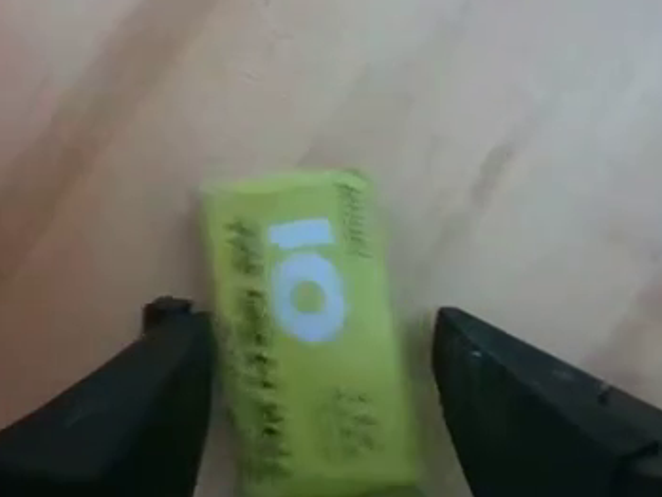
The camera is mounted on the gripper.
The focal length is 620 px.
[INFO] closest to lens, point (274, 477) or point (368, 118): Point (274, 477)
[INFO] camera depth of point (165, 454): 76 mm
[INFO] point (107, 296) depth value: 112 mm
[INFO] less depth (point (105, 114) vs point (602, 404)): Point (602, 404)
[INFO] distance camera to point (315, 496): 96 mm
